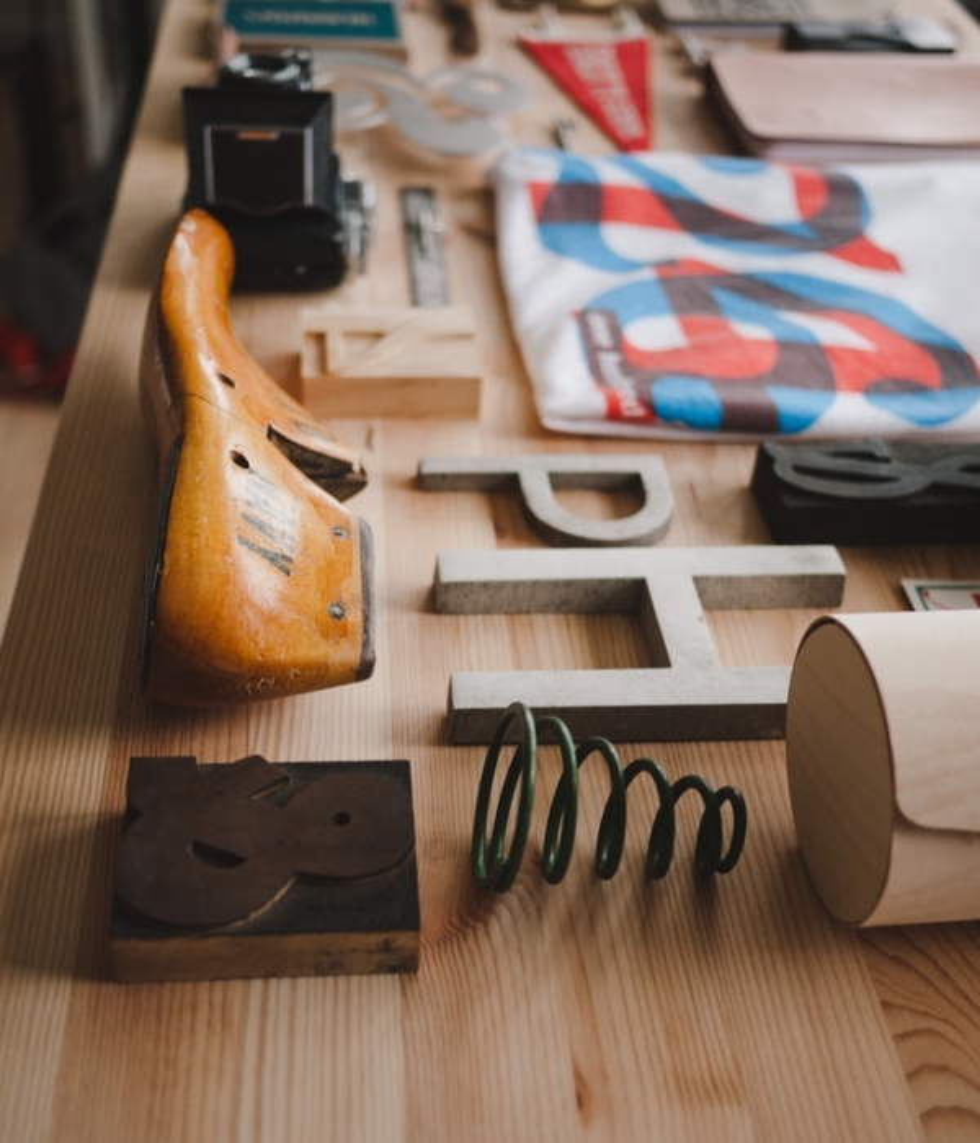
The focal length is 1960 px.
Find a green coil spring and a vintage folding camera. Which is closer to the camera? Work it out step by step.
Green coil spring: pixel (565, 810), depth ≈ 71.9 cm
Vintage folding camera: pixel (275, 175), depth ≈ 98.1 cm
Depths: 71.9 < 98.1
Answer: green coil spring
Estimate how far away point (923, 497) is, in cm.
87.7
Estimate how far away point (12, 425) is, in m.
1.380
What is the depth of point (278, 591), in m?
0.758
